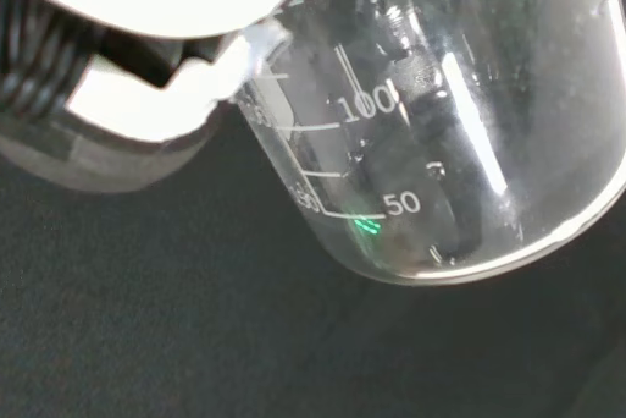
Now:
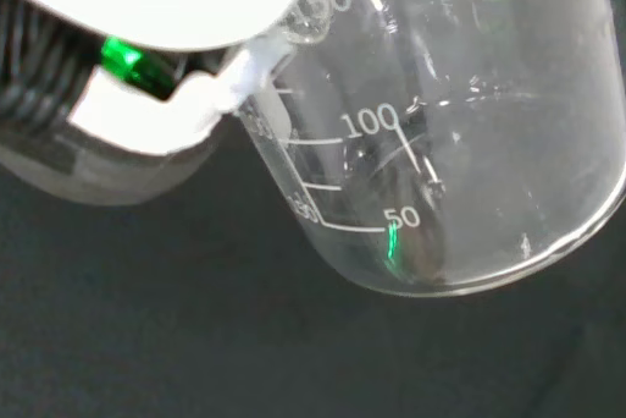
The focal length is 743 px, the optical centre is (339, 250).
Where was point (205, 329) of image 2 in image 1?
hidden
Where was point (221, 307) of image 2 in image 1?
hidden
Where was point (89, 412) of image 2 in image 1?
out of view
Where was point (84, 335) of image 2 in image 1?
out of view
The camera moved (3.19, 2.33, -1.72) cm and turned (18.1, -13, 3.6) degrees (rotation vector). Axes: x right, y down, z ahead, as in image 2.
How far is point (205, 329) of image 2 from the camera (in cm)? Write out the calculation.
In image 1: hidden, so can't triangulate
Depth by eye ≈ 27.6 cm
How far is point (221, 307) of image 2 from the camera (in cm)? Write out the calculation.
In image 1: hidden, so can't triangulate
Depth by eye ≈ 27.7 cm
